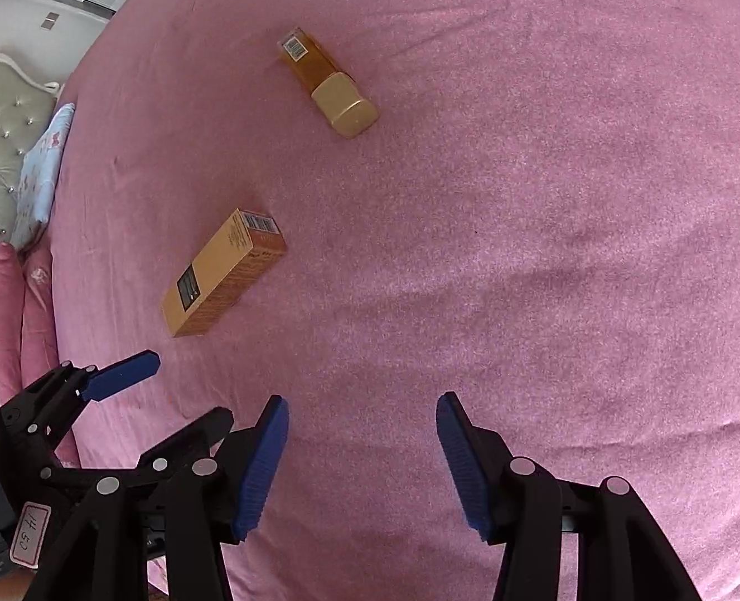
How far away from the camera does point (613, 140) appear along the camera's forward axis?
0.136 metres

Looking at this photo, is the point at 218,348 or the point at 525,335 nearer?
the point at 525,335

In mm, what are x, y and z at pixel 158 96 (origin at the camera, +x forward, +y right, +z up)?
(344, -288, 286)

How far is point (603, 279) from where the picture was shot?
0.143 meters

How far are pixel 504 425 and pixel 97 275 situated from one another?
571 millimetres

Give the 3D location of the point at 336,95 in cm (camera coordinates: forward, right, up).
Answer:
(18.5, -2.0, 12.7)

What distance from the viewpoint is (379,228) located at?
0.199 metres

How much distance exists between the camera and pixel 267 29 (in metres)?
0.252

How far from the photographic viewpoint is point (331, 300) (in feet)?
0.697

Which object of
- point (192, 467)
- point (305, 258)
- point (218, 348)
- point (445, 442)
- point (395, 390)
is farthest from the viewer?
point (218, 348)

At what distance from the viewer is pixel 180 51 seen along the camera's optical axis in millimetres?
332

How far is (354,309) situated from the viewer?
20.5 centimetres

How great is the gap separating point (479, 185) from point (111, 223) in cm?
48.8

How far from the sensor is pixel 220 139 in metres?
0.269

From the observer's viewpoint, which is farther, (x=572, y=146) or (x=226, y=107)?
(x=226, y=107)

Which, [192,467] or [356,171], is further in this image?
[356,171]

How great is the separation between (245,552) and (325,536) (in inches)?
4.81

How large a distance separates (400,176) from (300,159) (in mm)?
79

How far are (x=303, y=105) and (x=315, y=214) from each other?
0.093m

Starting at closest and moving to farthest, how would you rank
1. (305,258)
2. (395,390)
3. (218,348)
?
(395,390) → (305,258) → (218,348)

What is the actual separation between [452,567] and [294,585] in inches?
6.31

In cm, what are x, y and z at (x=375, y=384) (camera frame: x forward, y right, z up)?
(19.9, 0.3, -4.9)

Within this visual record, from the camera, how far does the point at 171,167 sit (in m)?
0.308
